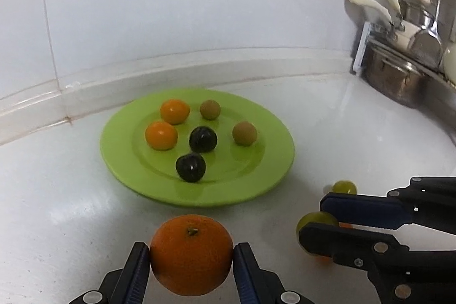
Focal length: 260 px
Q: Does the large orange near (192, 248) measure under 2 centimeters across? Return a boolean.
A: False
Q: As seen in the frame, should the green plate near (239, 173) be carried up or down to reach the large orange near (192, 248)?
A: Down
Q: The green plate near (239, 173) is where the large orange near (192, 248) needs to go. Does it have to move closer to the camera or farther from the camera?
A: Farther
